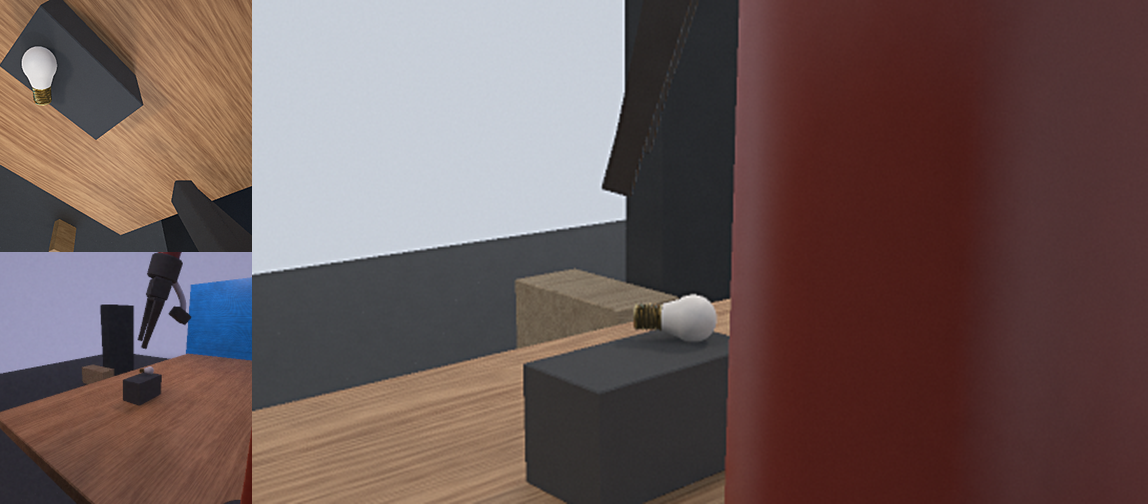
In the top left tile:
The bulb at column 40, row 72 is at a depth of 5.0in.
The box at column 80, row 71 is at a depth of 6.0in.
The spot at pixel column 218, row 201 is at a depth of 22.7in.
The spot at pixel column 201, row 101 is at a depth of 9.8in.
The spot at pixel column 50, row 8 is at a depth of 5.3in.
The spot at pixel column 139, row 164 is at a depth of 12.1in.
